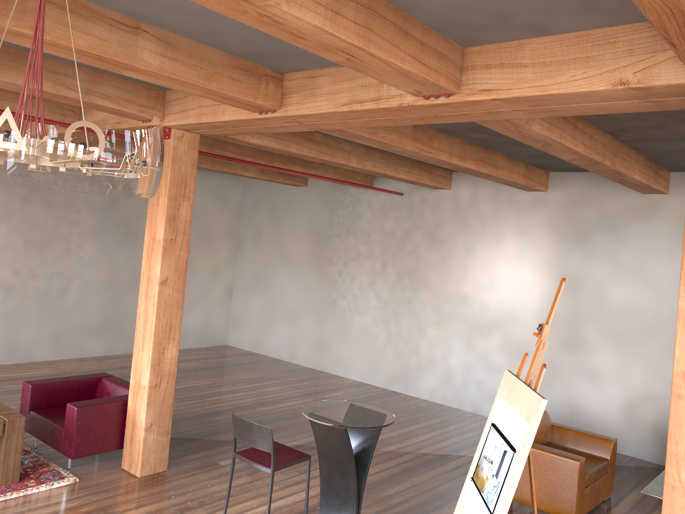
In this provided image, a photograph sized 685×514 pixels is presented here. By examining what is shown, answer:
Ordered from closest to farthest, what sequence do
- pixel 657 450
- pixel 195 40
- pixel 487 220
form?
pixel 195 40 < pixel 657 450 < pixel 487 220

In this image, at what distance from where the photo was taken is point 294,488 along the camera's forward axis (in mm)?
5673

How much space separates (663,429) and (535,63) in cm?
571

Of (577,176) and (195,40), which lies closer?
(195,40)

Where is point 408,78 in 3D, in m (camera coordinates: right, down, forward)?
(0.35, -0.95, 3.30)

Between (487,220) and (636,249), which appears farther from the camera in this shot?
(487,220)

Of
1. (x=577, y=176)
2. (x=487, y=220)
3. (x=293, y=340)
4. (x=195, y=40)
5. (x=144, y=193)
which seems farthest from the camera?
(x=293, y=340)

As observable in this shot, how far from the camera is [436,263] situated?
9.32 metres

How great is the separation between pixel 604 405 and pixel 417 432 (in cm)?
232

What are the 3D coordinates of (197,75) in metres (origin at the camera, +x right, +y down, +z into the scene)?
(-0.92, -1.14, 3.89)

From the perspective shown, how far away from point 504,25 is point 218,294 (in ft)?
31.6

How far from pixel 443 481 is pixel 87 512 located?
319cm

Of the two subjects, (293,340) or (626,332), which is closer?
(626,332)

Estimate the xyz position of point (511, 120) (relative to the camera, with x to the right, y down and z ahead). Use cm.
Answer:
(112, -90, 409)

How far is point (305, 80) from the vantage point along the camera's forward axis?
432cm

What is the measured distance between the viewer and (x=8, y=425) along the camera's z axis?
512 centimetres

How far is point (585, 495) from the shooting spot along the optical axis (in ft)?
18.1

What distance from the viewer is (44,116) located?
1560mm

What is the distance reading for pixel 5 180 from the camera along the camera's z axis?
222cm

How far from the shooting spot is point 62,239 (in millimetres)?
9590

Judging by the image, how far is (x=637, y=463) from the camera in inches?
286

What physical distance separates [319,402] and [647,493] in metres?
2.56

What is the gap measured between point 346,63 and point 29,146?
6.20ft
